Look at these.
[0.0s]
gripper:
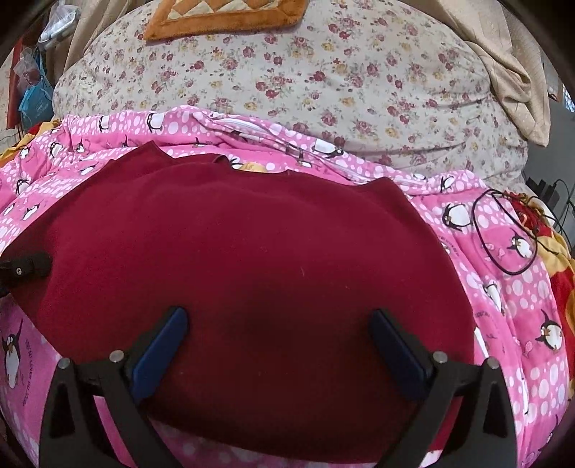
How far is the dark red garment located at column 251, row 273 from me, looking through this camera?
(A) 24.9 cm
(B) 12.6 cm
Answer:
B
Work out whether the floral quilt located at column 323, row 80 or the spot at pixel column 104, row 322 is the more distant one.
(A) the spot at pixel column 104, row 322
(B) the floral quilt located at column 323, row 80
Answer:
B
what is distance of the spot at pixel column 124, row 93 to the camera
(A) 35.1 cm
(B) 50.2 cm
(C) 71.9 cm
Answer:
A
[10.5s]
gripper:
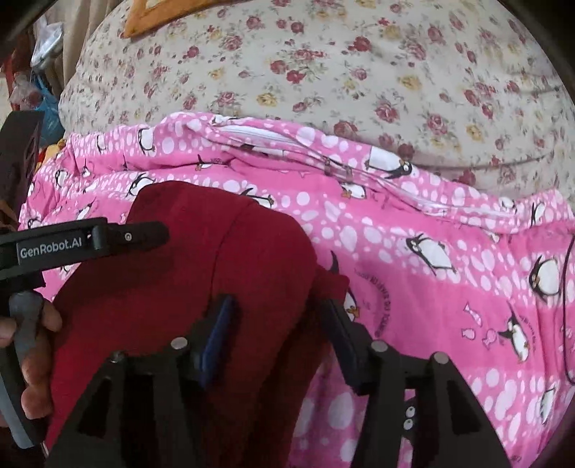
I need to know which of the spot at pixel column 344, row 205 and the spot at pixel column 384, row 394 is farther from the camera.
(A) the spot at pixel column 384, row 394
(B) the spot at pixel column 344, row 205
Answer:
B
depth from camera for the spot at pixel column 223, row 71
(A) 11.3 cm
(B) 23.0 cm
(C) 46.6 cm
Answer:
B
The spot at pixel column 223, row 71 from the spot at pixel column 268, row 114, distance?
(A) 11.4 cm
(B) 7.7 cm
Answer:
A
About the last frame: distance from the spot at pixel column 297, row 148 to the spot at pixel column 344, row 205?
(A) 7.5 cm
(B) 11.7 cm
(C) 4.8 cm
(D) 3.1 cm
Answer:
A
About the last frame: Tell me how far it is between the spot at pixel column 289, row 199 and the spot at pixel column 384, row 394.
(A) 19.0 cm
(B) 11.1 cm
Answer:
A
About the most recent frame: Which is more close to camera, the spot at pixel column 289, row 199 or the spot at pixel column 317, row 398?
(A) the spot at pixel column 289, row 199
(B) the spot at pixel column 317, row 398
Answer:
B
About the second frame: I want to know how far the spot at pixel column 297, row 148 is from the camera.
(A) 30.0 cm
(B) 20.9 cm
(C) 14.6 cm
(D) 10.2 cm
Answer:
B
